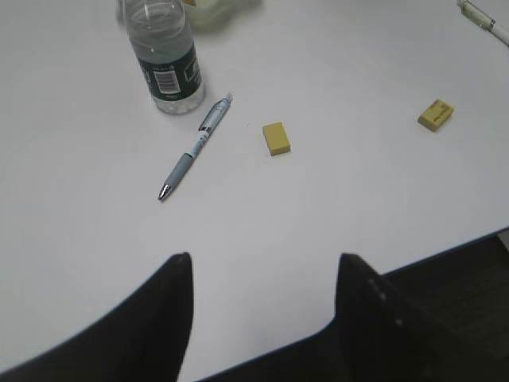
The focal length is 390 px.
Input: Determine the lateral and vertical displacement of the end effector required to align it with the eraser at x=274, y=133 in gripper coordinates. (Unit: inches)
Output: 0.7 right, 1.2 down
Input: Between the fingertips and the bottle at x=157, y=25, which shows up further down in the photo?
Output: the fingertips
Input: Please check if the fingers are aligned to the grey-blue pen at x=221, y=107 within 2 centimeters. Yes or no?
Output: no
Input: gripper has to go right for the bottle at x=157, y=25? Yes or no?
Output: no
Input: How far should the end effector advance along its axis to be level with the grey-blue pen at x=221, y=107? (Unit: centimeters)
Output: 33.3
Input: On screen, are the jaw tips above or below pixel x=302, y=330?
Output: above
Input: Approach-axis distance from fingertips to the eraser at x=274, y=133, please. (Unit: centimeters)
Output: 29.6
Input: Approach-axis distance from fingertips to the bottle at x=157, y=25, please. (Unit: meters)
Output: 0.275
